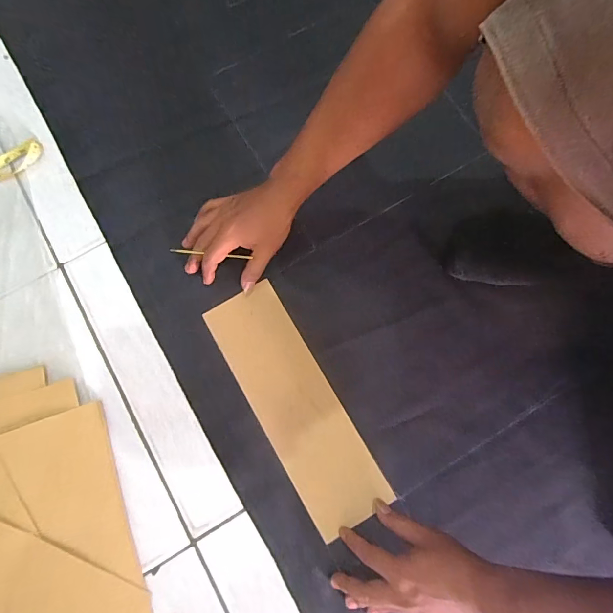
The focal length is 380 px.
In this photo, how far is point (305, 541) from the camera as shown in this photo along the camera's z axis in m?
0.450

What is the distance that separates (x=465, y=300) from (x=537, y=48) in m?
0.359

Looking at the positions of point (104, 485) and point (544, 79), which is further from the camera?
point (104, 485)

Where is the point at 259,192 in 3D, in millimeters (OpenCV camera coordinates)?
(-56, -135, 445)

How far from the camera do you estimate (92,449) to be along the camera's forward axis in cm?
46.3

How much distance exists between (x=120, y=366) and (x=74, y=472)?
13.3 centimetres

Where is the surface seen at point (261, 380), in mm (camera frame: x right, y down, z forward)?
(-56, 92, 469)

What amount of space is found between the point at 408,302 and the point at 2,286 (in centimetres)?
54.6

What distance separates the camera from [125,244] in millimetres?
521

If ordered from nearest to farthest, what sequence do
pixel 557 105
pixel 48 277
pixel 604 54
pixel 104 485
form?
pixel 604 54, pixel 557 105, pixel 104 485, pixel 48 277

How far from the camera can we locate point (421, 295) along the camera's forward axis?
19.69 inches

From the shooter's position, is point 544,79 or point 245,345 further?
point 245,345

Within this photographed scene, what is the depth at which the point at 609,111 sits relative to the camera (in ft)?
0.526

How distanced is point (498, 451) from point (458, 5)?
45.0 centimetres

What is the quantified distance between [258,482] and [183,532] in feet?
0.341

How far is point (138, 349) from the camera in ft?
1.609

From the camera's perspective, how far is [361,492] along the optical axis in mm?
453

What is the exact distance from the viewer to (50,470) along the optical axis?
17.84 inches

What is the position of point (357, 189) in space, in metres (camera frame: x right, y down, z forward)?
(0.072, -0.165, 0.533)

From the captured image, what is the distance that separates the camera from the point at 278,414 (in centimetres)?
46.0

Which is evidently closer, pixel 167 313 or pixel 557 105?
pixel 557 105

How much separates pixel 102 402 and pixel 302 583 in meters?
0.325

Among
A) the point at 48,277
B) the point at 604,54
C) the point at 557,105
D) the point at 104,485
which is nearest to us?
the point at 604,54
